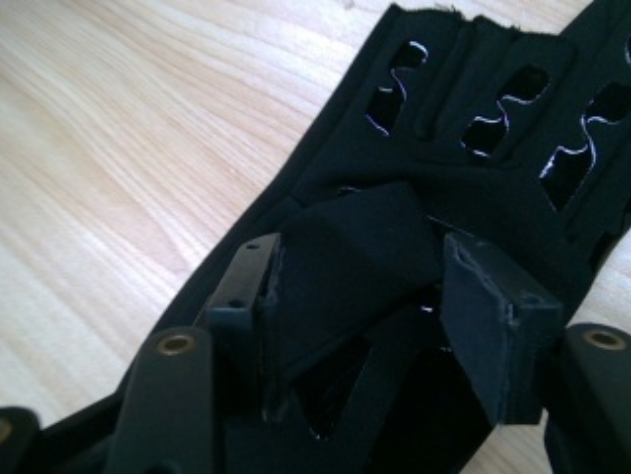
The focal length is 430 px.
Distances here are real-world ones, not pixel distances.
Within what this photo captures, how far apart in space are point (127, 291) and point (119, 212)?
3.0 centimetres

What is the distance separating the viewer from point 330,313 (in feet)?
0.35

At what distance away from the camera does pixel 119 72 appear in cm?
17.4

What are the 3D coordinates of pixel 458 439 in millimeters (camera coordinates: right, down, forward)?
(33, 47, 99)

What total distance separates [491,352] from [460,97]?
0.08 m

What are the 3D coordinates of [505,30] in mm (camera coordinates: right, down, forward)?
(59, -64, 130)

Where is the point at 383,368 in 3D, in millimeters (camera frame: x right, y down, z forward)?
(16, 31, 102)

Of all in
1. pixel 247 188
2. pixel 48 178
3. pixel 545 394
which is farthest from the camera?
pixel 48 178

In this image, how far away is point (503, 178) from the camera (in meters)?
0.10

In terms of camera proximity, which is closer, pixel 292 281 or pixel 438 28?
pixel 292 281

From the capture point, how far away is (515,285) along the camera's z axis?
0.07m

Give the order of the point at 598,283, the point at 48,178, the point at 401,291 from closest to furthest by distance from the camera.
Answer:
the point at 401,291, the point at 598,283, the point at 48,178

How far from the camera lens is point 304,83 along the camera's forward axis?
0.15 metres

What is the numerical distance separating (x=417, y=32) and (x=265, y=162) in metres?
0.07

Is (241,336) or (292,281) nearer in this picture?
(241,336)

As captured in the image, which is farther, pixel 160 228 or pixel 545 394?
pixel 160 228

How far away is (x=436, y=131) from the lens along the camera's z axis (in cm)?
12.1

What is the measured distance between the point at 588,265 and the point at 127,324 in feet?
0.49

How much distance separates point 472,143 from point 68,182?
15.0 centimetres

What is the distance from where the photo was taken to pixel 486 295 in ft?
0.25

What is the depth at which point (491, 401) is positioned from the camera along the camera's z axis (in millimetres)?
75

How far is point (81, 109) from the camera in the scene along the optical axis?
0.17 metres

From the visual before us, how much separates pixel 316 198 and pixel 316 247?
18 mm
